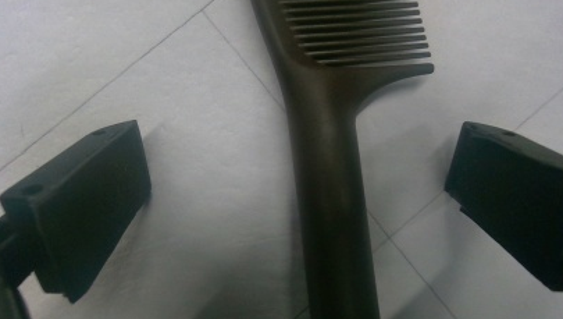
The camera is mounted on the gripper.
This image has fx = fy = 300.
Taking depth into account, what's the distance between the spot at pixel (459, 238) and the spot at pixel (496, 73) in meters?
0.055 m
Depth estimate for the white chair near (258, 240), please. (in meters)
can't see any white chair
Quick one: depth of the comb near (327, 133) in meters?
0.081 m
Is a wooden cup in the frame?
no
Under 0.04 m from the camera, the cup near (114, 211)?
can't see any cup
